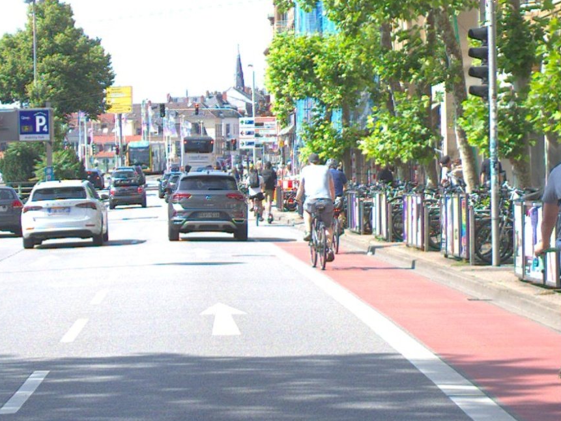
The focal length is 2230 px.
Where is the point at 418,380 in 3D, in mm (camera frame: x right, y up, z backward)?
(959, -1168, -15510)

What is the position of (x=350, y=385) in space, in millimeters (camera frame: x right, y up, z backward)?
(470, -1175, -15142)

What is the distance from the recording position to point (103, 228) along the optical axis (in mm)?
48117

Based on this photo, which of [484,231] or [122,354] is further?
[484,231]

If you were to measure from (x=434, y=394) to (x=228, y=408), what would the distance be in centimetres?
159

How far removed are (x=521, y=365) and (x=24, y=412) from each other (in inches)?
173

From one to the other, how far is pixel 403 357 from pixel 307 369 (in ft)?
5.34

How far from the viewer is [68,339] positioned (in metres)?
19.8

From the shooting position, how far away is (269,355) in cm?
1777

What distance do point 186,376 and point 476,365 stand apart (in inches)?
89.2

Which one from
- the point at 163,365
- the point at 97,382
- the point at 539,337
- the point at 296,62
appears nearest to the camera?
the point at 97,382

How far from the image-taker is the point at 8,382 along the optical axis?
15761 millimetres

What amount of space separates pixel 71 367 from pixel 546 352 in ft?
12.7

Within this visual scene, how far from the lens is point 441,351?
17995 mm

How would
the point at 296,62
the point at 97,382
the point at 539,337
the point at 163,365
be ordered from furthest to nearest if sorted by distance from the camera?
the point at 296,62 → the point at 539,337 → the point at 163,365 → the point at 97,382

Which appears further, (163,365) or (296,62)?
(296,62)

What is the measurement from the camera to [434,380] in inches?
609

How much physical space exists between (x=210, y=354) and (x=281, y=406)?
4.02 m

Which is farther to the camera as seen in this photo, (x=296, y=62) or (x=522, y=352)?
(x=296, y=62)

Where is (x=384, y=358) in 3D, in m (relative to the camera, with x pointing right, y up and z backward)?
(0.81, -1.14, -17.35)

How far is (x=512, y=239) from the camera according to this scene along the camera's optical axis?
103ft

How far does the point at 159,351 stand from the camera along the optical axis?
719 inches

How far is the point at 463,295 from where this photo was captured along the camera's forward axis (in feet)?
86.9
